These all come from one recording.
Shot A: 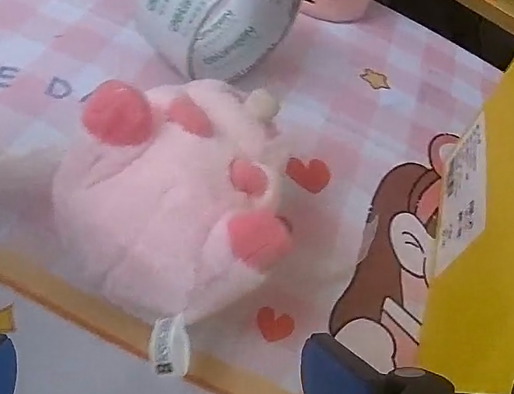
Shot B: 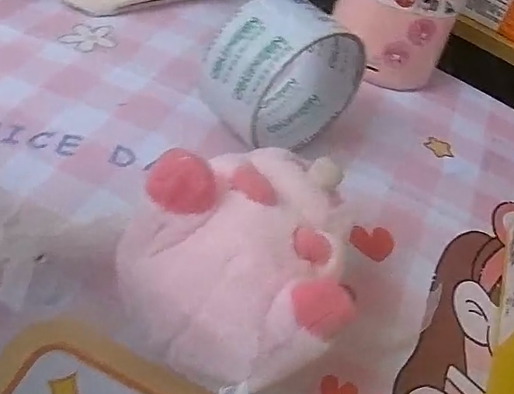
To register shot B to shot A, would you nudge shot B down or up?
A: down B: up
B
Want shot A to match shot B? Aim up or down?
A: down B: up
B
